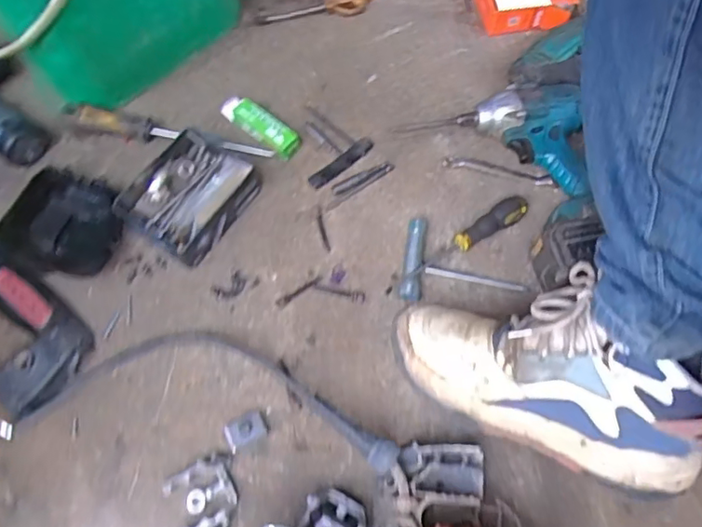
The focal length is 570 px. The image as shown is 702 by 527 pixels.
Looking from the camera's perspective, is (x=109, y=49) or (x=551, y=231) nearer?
(x=551, y=231)

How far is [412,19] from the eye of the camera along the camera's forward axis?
0.78 meters

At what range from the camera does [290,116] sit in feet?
2.32

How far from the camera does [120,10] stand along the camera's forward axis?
0.58 m

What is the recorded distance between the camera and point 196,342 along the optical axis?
1.894 feet

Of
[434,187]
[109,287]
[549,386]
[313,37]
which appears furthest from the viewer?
[313,37]

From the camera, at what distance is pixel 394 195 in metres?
0.65

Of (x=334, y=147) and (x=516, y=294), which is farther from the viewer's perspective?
(x=334, y=147)

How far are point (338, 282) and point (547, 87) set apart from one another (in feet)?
1.09

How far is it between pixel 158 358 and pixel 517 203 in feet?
1.35

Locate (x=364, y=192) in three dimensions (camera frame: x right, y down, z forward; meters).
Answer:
(0.016, -0.082, 0.655)

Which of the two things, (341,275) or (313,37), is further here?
(313,37)

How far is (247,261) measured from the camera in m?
0.62

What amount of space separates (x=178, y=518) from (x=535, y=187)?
0.51 m

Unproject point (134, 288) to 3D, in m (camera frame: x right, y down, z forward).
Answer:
(-0.228, 0.026, 0.595)

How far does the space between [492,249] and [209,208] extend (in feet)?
1.02

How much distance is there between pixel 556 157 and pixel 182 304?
0.44 metres

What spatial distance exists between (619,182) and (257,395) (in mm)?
378

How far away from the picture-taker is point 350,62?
0.74 m

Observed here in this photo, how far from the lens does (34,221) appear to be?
1.958 feet

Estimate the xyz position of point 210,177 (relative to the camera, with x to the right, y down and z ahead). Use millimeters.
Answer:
(-151, -93, 611)

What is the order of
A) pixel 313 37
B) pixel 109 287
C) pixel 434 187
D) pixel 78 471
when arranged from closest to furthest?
pixel 78 471
pixel 109 287
pixel 434 187
pixel 313 37

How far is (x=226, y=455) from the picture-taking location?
1.762 feet
